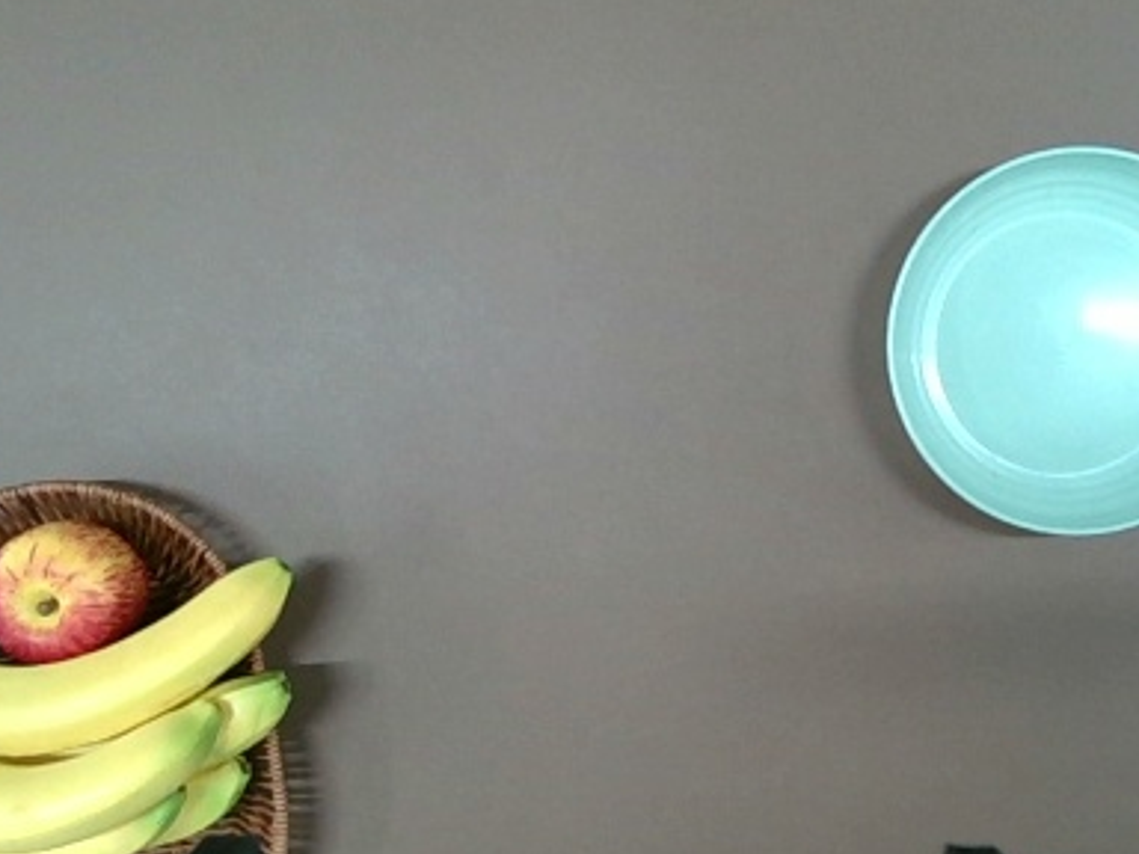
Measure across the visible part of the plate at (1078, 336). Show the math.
Real size: about 19.9 cm
Edge pixels: (1081, 146), (1081, 535)
Apparent size = 535 - 146 = 389 px
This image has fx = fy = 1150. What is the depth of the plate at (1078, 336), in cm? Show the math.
Depth = focal length * real size / apparent size = 1150 * 19.9 / 389 = 58.8 cm
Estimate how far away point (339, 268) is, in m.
0.612
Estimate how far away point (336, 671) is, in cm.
62.5
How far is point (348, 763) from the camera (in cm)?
62.8
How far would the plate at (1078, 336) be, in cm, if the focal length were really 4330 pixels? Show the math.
Depth = focal length * real size / apparent size = 4330 * 19.9 / 389 = 221.5 cm
